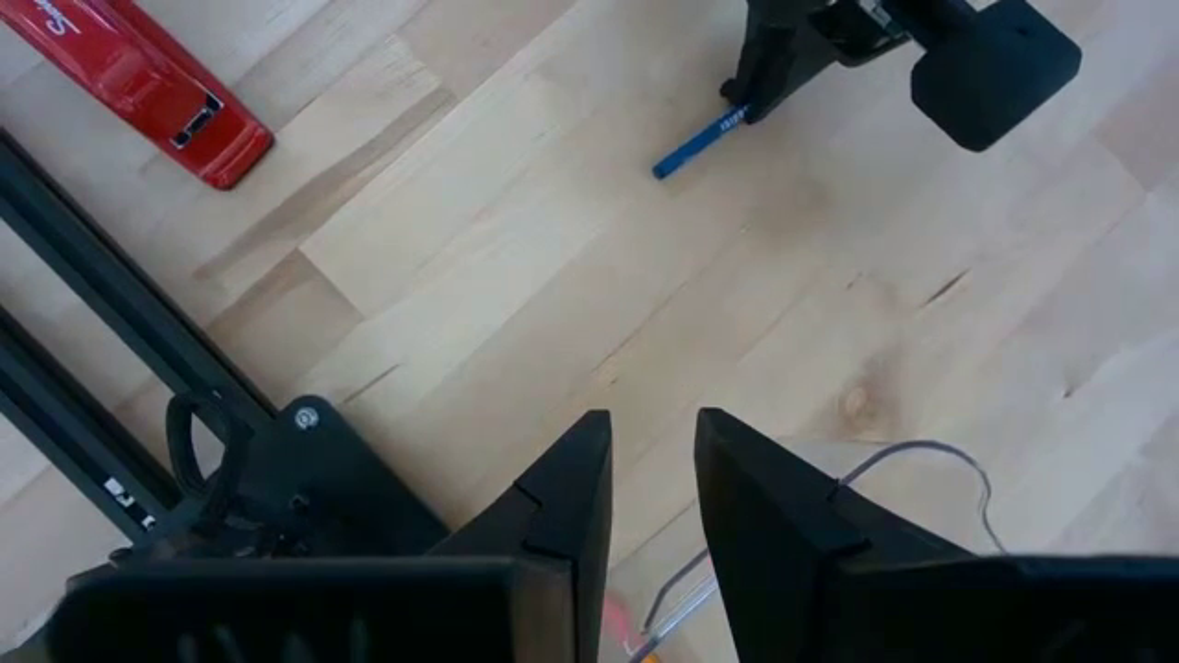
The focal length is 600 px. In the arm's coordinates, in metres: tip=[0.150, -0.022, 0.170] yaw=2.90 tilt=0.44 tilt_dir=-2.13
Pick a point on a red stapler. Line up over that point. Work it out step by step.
Red stapler: pixel (96, 35)
Spot straight below the gripper: (562, 400)
Gap right in the picture ≈ -0.182 m
Gap up in the picture ≈ 0.143 m
Picture right, in the arm's axes = (cos(yaw), sin(yaw)) = (cos(2.90), sin(2.90)) = (-0.971, 0.239)
Picture up, in the arm's axes = (-sin(yaw), cos(yaw)) = (-0.239, -0.971)
Move = gap right · picture right + gap up · picture up = -0.182 · (-0.971, 0.239) + 0.143 · (-0.239, -0.971) = (0.143, -0.182) m
New position = tip + move = (0.150, -0.022) + (0.143, -0.182) = (0.293, -0.204) m
Length of the move = √(0.143² + (-0.182)²) = 0.231 m
Already lined up (within 0.02 m)? 0.231 ≥ 0.02, so no
